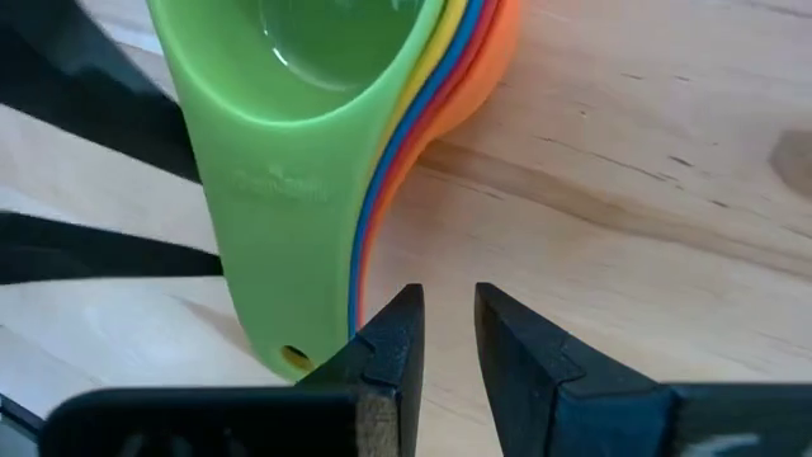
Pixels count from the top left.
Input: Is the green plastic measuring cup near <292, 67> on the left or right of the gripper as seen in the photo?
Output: left
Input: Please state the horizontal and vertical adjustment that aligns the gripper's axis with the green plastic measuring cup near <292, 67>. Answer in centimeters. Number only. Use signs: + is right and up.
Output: -4.5, 5.8
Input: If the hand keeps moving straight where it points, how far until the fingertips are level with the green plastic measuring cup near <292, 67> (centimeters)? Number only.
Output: 2.7
